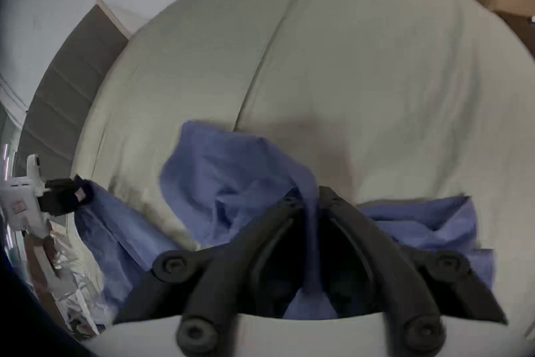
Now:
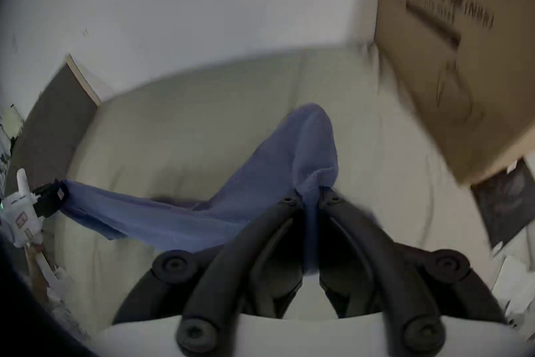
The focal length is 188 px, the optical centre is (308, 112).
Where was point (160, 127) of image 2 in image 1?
[191, 6]
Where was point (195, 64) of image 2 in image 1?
out of view
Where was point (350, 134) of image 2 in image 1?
out of view
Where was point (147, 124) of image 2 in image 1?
[178, 12]
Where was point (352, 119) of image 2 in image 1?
out of view
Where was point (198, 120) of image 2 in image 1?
out of view
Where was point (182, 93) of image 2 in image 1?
out of view
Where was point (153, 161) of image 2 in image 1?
[182, 23]
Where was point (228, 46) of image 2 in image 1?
out of view
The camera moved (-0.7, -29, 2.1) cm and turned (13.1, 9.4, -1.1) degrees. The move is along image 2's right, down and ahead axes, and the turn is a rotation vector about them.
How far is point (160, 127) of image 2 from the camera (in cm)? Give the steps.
Match in image 1: (191, 6)
Lens distortion: too large to triangulate
Depth: about 44.9 cm
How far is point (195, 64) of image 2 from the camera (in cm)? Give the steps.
Match in image 1: out of view, so can't triangulate
Depth: about 64.5 cm
